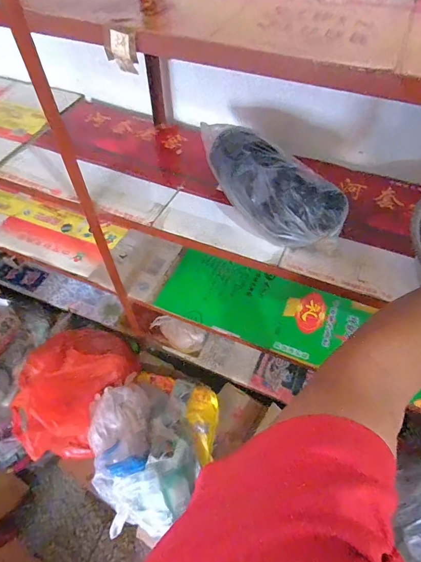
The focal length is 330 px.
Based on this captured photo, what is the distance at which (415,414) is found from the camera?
708 mm

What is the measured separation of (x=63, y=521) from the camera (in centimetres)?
115.4

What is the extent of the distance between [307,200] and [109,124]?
54.2cm

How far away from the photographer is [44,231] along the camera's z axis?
1.017 m

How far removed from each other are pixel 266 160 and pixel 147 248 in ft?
1.671

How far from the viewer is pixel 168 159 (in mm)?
744

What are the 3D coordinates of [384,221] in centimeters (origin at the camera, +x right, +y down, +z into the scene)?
(33.4, -11.5, 62.7)

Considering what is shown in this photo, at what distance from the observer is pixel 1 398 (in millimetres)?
1090

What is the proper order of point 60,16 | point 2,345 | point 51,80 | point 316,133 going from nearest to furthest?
point 60,16, point 316,133, point 51,80, point 2,345

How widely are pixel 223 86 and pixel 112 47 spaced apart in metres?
0.401

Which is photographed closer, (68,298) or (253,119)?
(253,119)

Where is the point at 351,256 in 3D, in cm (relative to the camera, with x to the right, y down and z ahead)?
(23.5, -4.0, 54.4)

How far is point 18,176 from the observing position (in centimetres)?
70.0

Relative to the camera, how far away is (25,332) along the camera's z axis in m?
1.115

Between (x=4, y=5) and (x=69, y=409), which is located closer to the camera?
(x=4, y=5)

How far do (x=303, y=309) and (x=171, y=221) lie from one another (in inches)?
16.98

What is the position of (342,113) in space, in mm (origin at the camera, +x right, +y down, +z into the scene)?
(270, -340, 674)

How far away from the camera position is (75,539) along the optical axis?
1.141m

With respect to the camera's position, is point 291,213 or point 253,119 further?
point 253,119

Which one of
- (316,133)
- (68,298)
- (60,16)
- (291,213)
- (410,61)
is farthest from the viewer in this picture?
(68,298)

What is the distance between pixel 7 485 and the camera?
1132 mm

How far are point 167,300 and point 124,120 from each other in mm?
453

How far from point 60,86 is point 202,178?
49.2 centimetres
